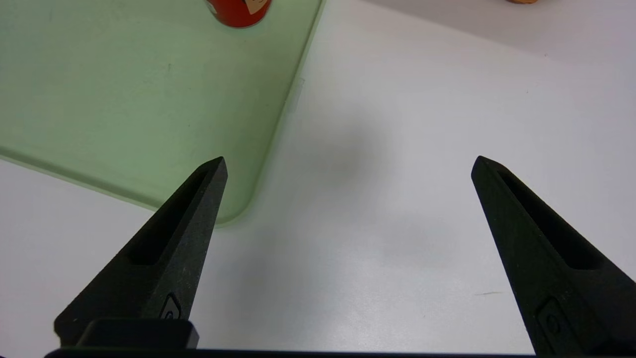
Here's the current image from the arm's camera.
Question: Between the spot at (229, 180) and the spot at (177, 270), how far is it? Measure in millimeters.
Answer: 188

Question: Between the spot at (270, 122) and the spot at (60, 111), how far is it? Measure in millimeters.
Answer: 175

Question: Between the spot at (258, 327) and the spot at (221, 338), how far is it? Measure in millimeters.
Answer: 29

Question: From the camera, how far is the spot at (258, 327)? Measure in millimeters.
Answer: 248

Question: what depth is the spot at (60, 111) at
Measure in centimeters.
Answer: 26.5

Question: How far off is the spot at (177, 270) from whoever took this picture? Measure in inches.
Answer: 3.0

